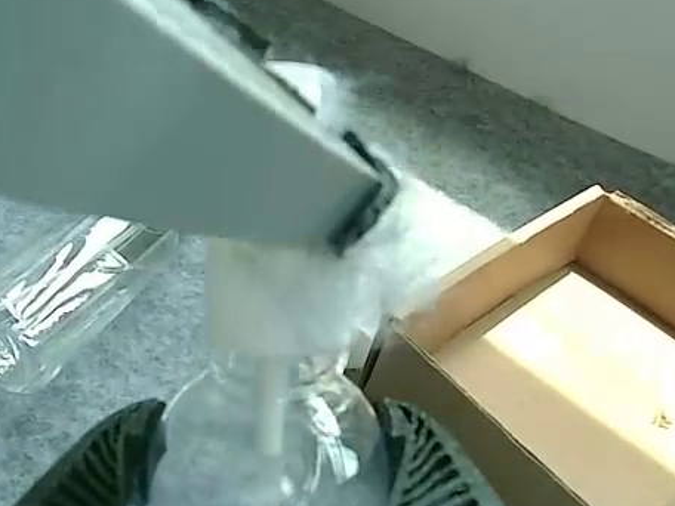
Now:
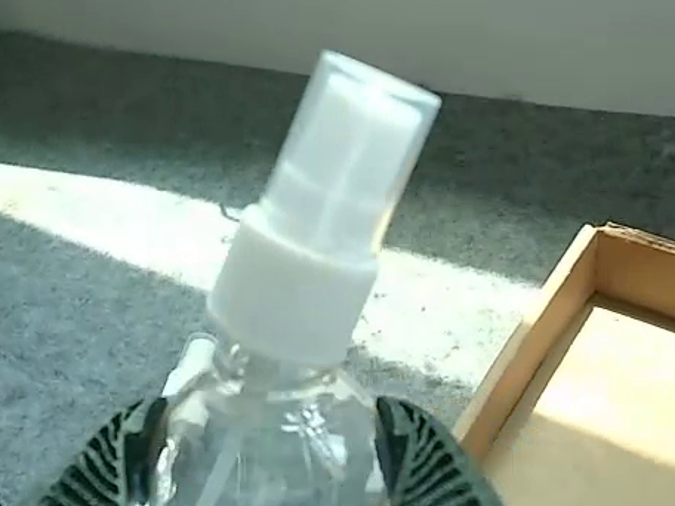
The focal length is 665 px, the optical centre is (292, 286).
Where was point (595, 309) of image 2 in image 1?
[571, 274]
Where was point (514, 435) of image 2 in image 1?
[470, 340]
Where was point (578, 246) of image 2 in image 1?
[579, 200]
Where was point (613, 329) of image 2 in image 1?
[582, 293]
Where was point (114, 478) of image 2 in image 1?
on the gripper
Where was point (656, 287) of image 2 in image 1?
[635, 266]
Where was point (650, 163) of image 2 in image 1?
[647, 190]
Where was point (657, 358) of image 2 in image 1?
[616, 327]
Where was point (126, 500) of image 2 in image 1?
on the gripper
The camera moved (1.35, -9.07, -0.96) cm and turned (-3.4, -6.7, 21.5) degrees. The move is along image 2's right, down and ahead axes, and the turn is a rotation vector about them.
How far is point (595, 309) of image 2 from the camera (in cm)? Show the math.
In image 1: (571, 274)
Lens distortion: small
Without the rotation = (571, 274) rotated by (3.4, 6.7, -21.5) degrees = (635, 110)
Shift in y = 110 - 309 = -199 px
Pixels from centre = 110 - 286 = -176 px
Depth = (focal length * move down - pixels from centre * move ahead) / shift = (665 * (-9.07) - (-176) * (-0.96)) / (-199) = (-6031.55 - 168.96) / (-199) = -6200.51 / (-199) = 31.2 cm
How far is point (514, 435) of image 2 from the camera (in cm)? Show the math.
In image 1: (470, 340)
Lens distortion: small
Without the rotation = (470, 340) rotated by (3.4, 6.7, -21.5) degrees = (555, 216)
Shift in y = 216 - 435 = -219 px
Pixels from centre = 216 - 286 = -70 px
Depth = (focal length * move down - pixels from centre * move ahead) / shift = (665 * (-9.07) - (-70) * (-0.96)) / (-219) = (-6031.55 - 67.2) / (-219) = -6098.75 / (-219) = 27.8 cm
